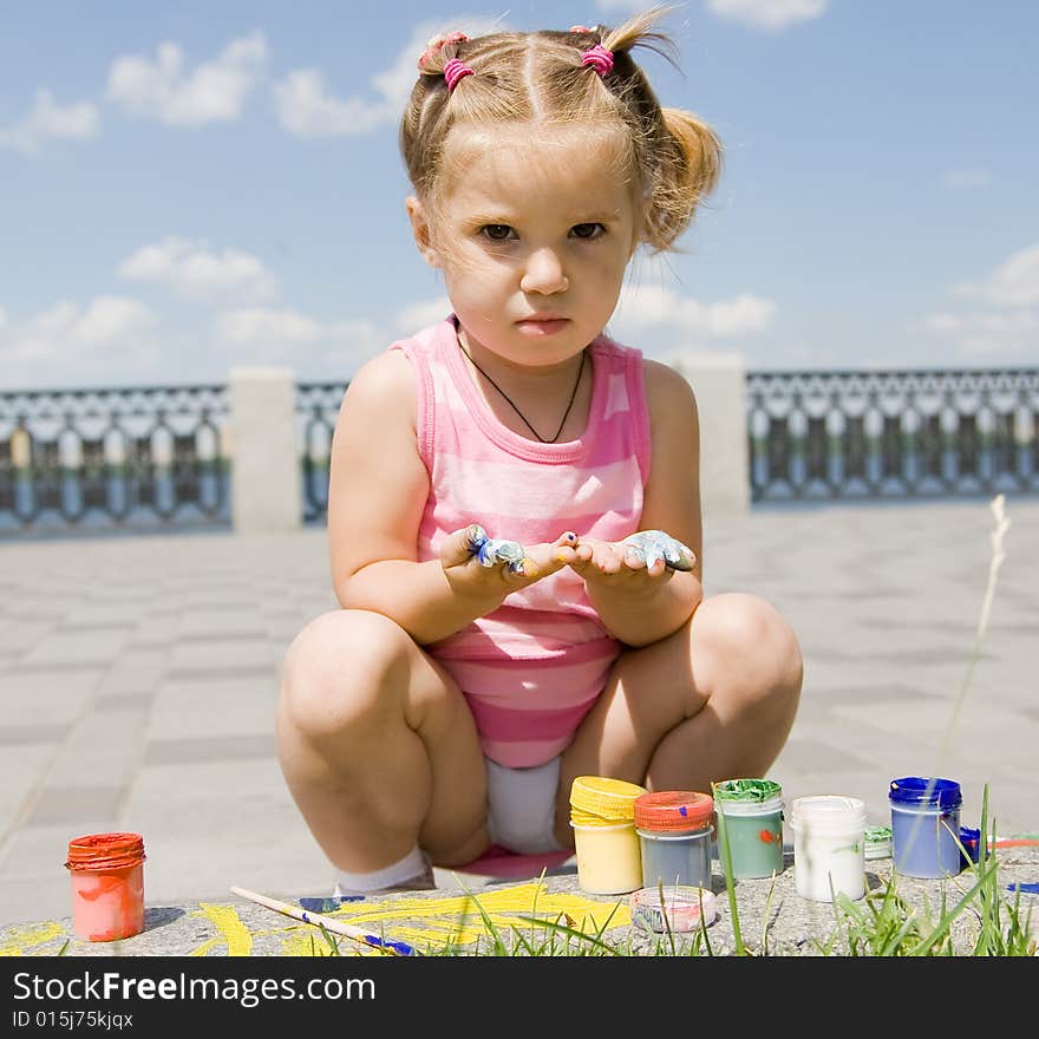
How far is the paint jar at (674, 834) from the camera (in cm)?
127.4
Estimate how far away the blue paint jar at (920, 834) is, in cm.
128.9
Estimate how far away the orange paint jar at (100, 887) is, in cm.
124.0
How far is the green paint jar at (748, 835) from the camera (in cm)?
130.3
